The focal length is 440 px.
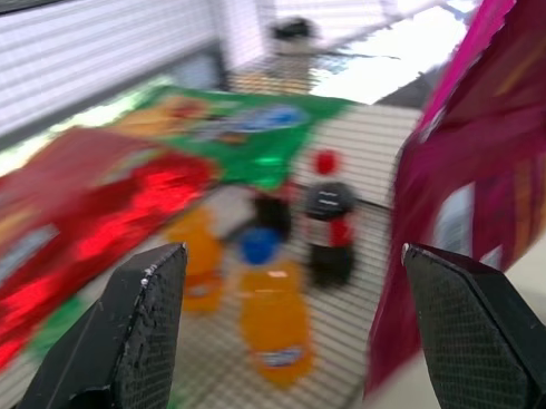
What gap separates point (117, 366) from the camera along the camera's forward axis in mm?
59

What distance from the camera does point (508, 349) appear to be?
6.5cm

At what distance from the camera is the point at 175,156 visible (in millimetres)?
244

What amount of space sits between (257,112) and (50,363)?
0.287 meters

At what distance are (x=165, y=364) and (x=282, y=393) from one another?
33.7 centimetres

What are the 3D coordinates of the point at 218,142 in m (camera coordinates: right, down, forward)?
(-0.036, -0.041, 0.293)

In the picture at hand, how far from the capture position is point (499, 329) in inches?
2.67

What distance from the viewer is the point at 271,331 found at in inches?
14.03

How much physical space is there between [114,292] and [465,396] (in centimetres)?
6.2

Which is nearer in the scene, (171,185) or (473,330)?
(473,330)

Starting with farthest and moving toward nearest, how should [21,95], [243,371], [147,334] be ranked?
[21,95], [243,371], [147,334]

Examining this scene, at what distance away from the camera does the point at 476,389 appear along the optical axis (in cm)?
7.2

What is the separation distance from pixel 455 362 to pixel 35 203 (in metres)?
0.214

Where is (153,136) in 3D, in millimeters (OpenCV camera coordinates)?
(-86, -49, 315)

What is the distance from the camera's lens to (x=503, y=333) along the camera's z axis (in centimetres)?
6.7

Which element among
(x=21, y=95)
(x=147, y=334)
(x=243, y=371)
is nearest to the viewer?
(x=147, y=334)

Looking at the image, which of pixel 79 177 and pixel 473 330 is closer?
pixel 473 330

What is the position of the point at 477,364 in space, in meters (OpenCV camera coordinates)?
(0.034, 0.026, 0.072)

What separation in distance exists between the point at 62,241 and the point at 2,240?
0.101ft

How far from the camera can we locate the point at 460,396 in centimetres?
7.7

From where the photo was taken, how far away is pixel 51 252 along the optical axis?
0.207m

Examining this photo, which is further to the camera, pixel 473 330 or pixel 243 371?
pixel 243 371

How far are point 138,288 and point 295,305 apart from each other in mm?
295
